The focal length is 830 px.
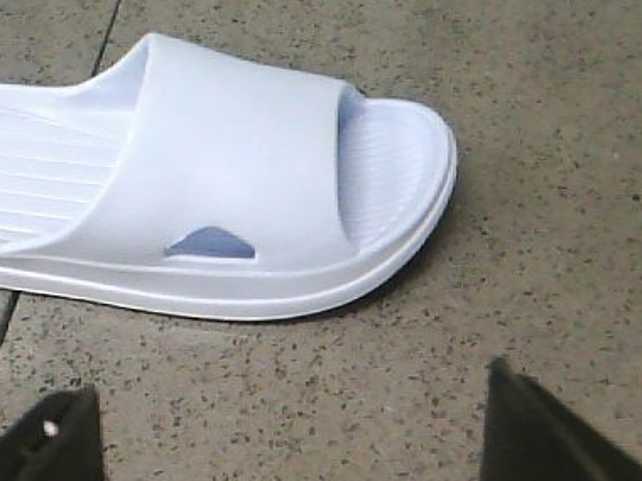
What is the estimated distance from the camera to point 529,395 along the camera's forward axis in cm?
10.7

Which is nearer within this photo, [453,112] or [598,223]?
[598,223]

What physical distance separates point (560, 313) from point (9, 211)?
203 millimetres

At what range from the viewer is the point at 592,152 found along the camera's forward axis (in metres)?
0.364

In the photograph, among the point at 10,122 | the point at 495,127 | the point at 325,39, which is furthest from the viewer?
the point at 325,39

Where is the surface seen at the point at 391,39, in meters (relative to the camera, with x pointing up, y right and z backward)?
(0.098, 0.034, -0.407)

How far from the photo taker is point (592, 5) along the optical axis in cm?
43.4

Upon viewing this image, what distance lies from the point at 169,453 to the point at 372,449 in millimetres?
65

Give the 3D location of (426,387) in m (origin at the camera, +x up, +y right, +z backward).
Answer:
(-0.050, 0.036, -0.286)

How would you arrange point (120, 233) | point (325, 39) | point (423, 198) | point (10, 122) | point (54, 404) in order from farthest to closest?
point (325, 39), point (10, 122), point (423, 198), point (120, 233), point (54, 404)

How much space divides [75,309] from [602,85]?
258 mm

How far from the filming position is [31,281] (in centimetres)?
29.3

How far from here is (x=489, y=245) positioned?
32.8 centimetres

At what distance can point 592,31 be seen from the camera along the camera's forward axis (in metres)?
0.420

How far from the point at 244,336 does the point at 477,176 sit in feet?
0.408

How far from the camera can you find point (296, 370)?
288mm

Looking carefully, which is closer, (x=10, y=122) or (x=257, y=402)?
(x=257, y=402)

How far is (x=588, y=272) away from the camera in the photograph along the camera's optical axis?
12.67 inches

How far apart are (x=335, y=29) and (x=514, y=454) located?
33.4 cm

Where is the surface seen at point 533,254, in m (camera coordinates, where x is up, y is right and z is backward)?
(-0.005, 0.081, -0.326)

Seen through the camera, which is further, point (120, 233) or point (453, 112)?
point (453, 112)

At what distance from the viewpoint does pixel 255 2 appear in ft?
1.381
